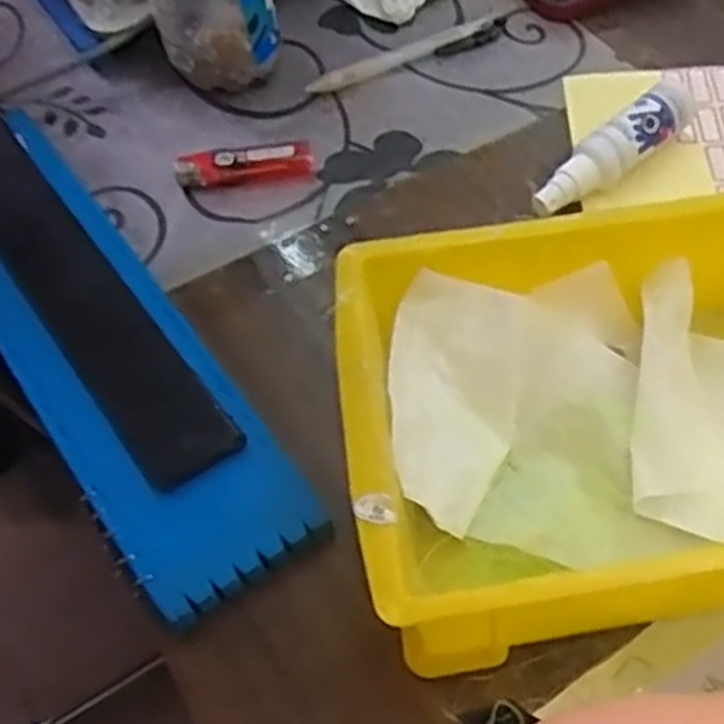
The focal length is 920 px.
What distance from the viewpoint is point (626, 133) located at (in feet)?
1.638

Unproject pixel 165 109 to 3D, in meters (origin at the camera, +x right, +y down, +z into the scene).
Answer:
(-0.116, -0.151, 0.601)

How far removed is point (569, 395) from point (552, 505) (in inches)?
1.97

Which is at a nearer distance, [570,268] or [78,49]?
[570,268]

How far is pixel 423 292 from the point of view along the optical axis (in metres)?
0.415

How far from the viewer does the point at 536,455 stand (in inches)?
15.63

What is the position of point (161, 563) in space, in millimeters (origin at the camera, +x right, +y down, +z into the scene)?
(-83, 86, 397)

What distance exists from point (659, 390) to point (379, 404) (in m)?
0.128

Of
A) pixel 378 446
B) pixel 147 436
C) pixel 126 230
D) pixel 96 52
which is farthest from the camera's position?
pixel 96 52

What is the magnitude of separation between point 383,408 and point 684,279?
0.155 metres

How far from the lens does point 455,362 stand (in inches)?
15.99

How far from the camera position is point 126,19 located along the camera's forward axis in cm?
61.8

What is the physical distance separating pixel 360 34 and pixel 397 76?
0.181 ft

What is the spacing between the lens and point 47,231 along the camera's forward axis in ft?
1.687

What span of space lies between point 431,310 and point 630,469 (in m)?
0.112

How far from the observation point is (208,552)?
398mm

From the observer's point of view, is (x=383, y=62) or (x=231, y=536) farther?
(x=383, y=62)

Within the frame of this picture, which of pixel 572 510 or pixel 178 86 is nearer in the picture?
pixel 572 510

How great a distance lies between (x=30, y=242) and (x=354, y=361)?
224mm

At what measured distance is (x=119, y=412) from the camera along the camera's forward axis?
1.448 feet

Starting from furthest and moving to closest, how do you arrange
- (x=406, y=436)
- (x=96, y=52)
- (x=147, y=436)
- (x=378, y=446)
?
1. (x=96, y=52)
2. (x=147, y=436)
3. (x=406, y=436)
4. (x=378, y=446)

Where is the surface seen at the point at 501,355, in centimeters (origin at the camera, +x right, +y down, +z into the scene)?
(6.3, -0.2, 40.5)

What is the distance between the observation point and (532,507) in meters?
0.388
